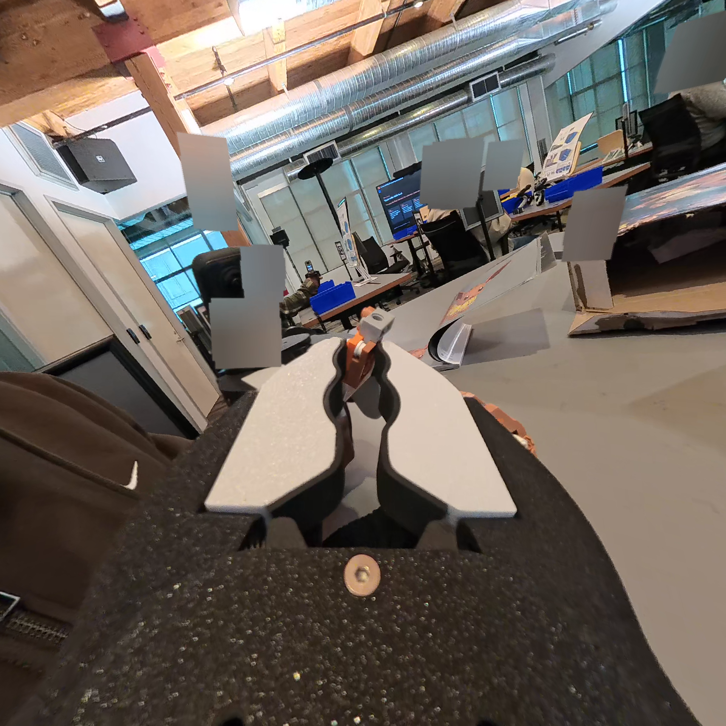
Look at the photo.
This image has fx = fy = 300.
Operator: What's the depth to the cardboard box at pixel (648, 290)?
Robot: 35.5 cm.
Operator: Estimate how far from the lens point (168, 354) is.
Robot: 336.5 cm.
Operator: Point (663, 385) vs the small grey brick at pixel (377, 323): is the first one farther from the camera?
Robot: Yes.
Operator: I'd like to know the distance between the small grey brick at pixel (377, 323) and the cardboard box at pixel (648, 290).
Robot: 40.0 cm.
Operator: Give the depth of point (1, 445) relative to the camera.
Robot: 18.5 cm.
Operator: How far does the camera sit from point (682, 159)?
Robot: 269.8 cm.
